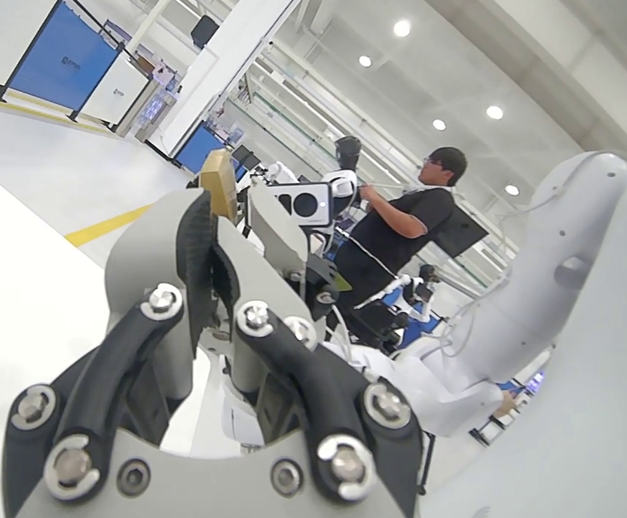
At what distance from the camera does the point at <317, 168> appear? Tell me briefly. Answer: It's about 776.5cm away.
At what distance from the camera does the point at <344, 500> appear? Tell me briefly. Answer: It's about 7.1cm away.
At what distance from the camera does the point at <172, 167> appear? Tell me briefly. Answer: It's about 626.3cm away.
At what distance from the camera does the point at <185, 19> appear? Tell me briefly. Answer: It's about 623.0cm away.
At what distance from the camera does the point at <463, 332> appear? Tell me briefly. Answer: It's about 64.0cm away.
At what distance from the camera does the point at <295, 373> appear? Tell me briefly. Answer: It's about 9.1cm away.
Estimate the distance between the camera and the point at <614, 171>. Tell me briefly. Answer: I'd say 49.0cm.
